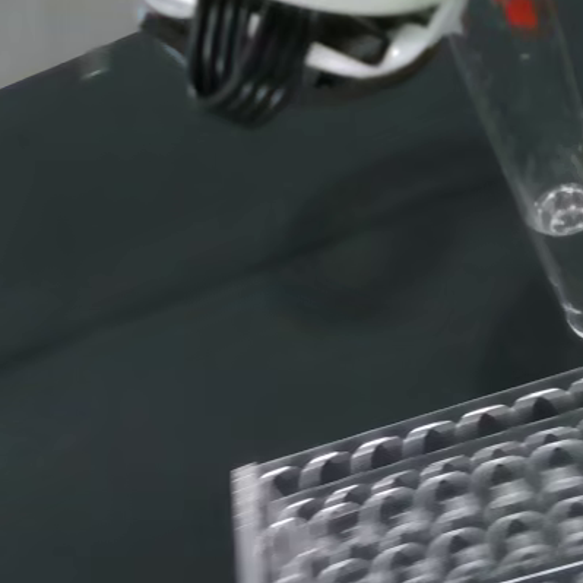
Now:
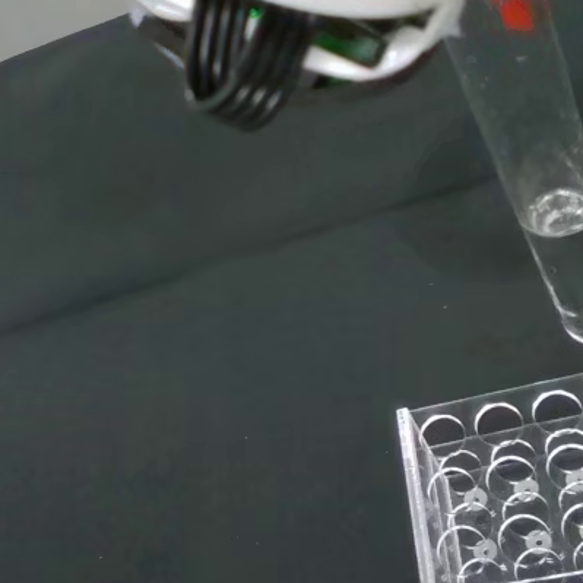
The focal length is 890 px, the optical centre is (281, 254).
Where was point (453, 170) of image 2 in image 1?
[315, 232]
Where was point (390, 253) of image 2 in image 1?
[256, 314]
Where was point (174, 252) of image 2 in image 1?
[56, 318]
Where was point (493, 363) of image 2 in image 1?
[342, 416]
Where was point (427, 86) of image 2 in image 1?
[294, 153]
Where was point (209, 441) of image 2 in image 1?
[81, 505]
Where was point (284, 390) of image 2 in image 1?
[152, 451]
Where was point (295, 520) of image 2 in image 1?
[157, 578]
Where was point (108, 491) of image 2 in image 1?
out of view
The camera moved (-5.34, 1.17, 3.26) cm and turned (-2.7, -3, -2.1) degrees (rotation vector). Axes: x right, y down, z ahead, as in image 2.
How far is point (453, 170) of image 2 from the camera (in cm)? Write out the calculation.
Match in image 1: (315, 232)
Lens distortion: small
Corrected for the turn = (315, 232) rotated by (2.7, 3, 2.1) degrees = (363, 192)
Disparity in x = 363 - 453 = -90 px
Pixels from centre = 363 - 281 = 82 px
Depth = (focal length * move right - pixels from centre * move ahead) / disparity = (890 * (-5.34) - 82 * 3.26) / (-90) = (-4752.6 - 267.32) / (-90) = -5019.92 / (-90) = 55.8 cm
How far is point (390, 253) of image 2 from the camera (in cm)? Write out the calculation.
Match in image 1: (256, 314)
Lens distortion: small
Corrected for the turn = (256, 314) rotated by (2.7, 3, 2.1) degrees = (301, 272)
Disparity in x = 301 - 390 = -89 px
Pixels from centre = 301 - 281 = 20 px
Depth = (focal length * move right - pixels from centre * move ahead) / disparity = (890 * (-5.34) - 20 * 3.26) / (-89) = (-4752.6 - 65.2) / (-89) = -4817.8 / (-89) = 54.1 cm
